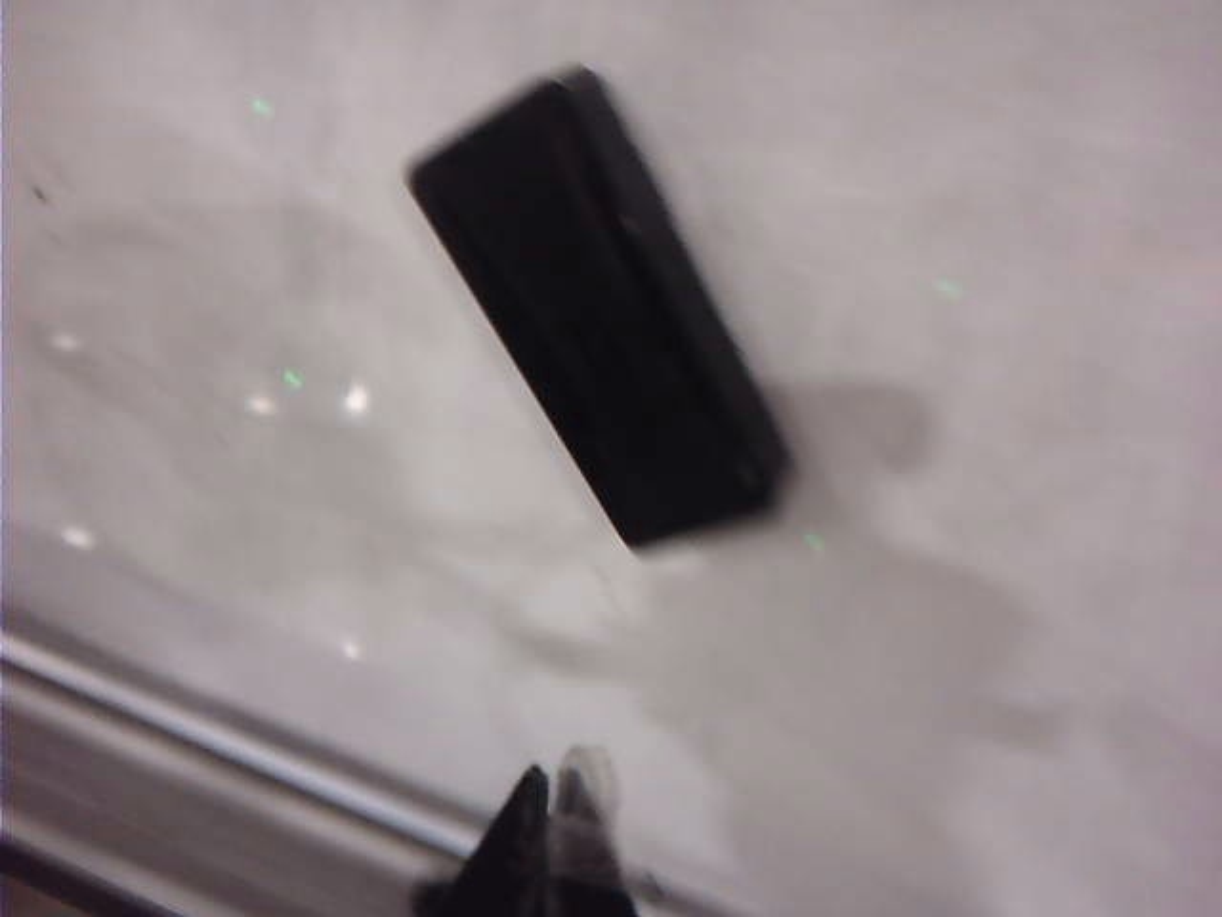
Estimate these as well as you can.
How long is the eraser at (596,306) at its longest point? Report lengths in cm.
Approximately 12.6 centimeters.
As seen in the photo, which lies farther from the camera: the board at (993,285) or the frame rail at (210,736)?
The frame rail.
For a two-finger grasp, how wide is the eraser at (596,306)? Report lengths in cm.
Approximately 5.7 centimeters.
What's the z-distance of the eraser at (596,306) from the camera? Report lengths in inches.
Approximately 8.9 inches.
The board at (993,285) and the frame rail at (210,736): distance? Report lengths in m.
Approximately 0.381 meters.
